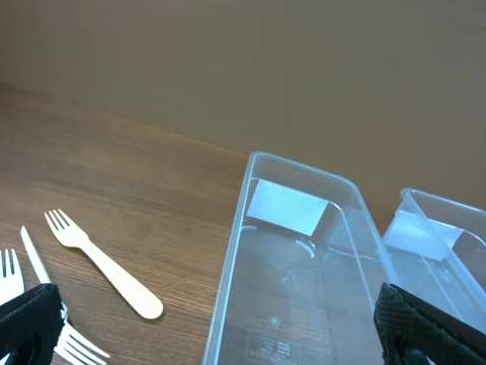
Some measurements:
In the gripper's forward direction, the gap from the tips to the white forks located at (2, 279) measures 0.14 metres.
In the gripper's forward direction, the gap from the tips to the cream fork located at (103, 266) measures 0.17 metres.
The lateral shift required before the jaws line up with the white forks located at (2, 279) is 0.18 metres to the left.
Centering the tool tip on the cream fork located at (103, 266) calls for a sideways translation of 0.11 metres to the left.
